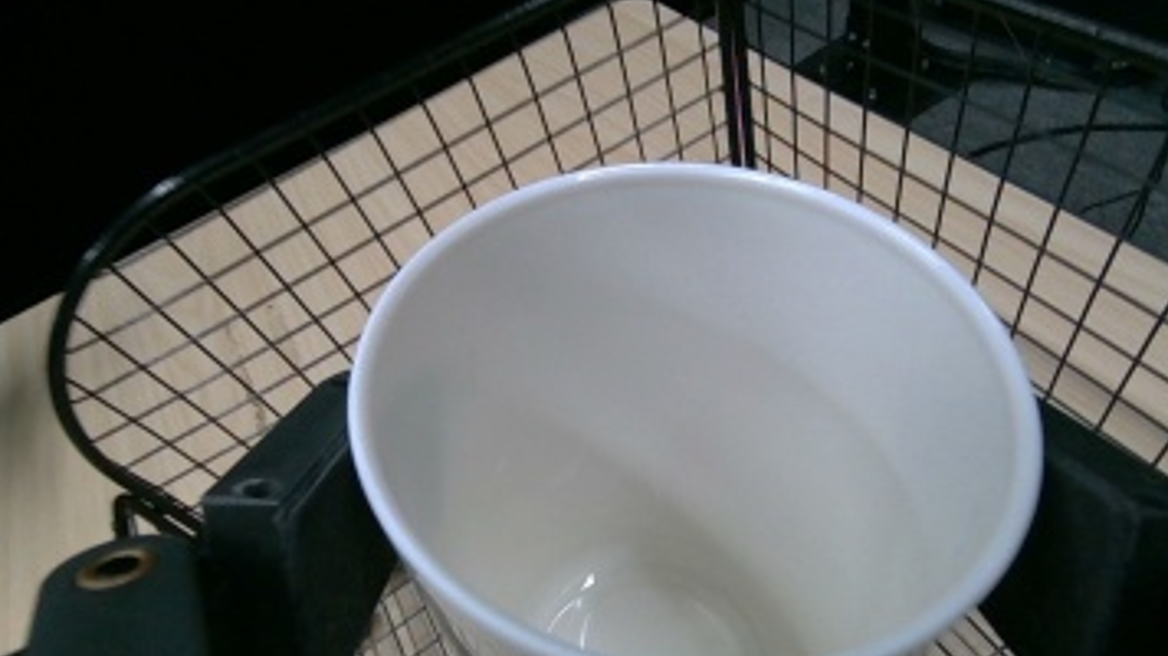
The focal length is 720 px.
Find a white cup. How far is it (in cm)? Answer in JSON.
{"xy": [693, 408], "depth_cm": 12.1}
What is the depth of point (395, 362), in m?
0.08
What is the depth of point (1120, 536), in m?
0.06
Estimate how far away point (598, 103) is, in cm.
43.0
